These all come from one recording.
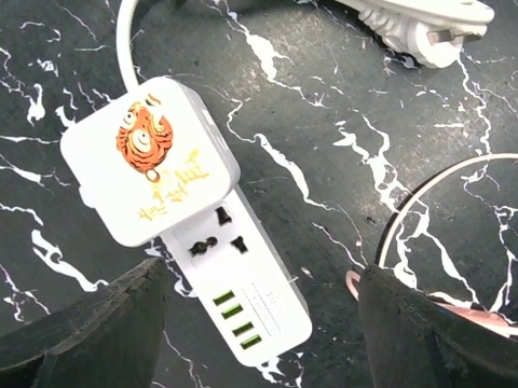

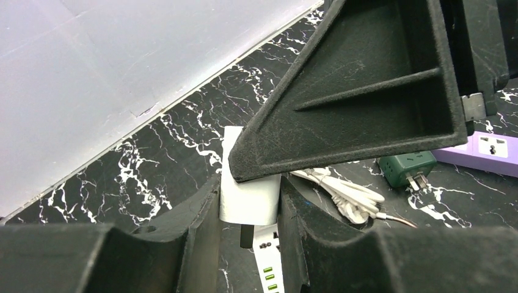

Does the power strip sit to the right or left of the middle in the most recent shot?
Right
